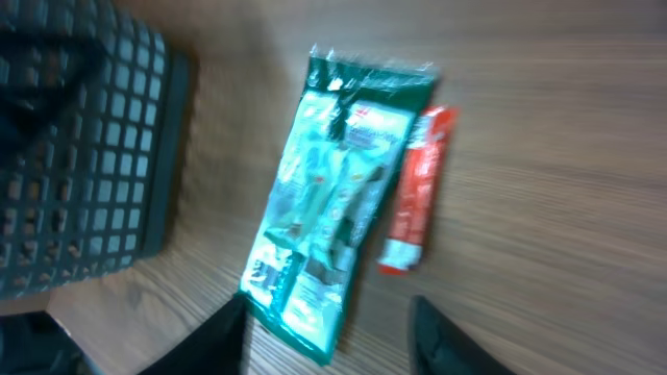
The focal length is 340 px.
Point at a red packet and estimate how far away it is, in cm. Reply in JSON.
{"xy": [434, 126], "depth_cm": 29.8}
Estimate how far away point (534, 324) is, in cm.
25.1
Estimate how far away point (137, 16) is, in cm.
60.9
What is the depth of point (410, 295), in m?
0.30
